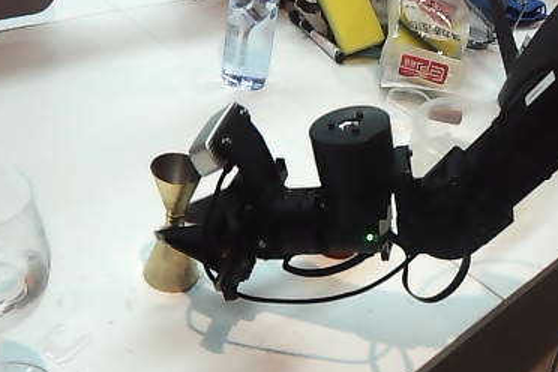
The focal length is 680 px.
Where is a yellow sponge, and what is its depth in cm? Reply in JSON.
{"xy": [344, 2], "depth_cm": 101.9}
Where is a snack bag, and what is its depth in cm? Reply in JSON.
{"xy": [428, 15], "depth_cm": 95.1}
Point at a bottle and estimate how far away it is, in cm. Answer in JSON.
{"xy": [242, 53], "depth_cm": 88.4}
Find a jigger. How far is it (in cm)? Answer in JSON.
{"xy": [171, 270], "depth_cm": 61.3}
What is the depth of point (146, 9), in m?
1.02
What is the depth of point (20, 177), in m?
0.42
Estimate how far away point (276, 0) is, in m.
0.85
